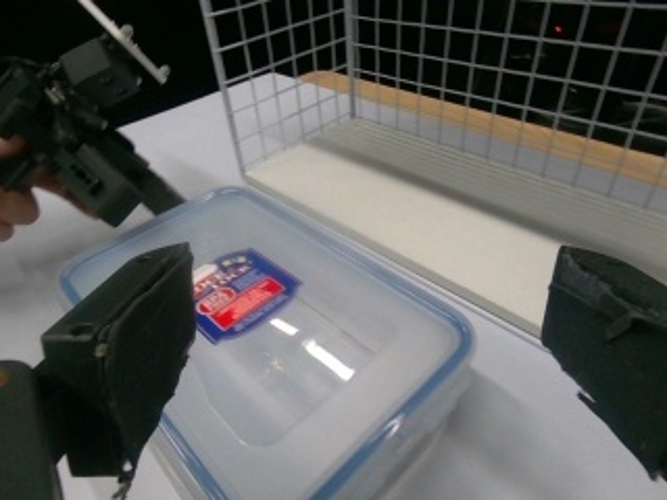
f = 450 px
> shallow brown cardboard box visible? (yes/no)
No
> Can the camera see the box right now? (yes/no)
Yes
